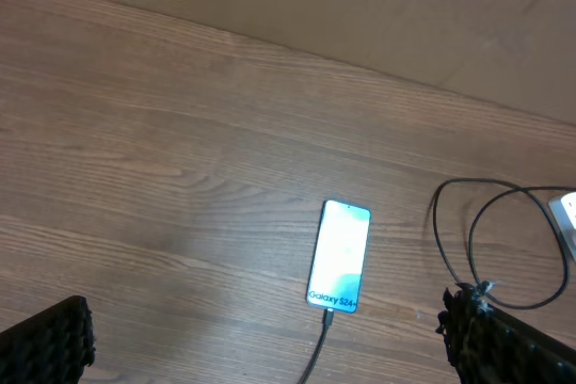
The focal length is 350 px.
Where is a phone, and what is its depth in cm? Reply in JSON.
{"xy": [335, 283], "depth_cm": 50.4}
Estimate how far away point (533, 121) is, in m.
0.633
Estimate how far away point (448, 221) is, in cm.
56.1
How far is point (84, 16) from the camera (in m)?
0.553
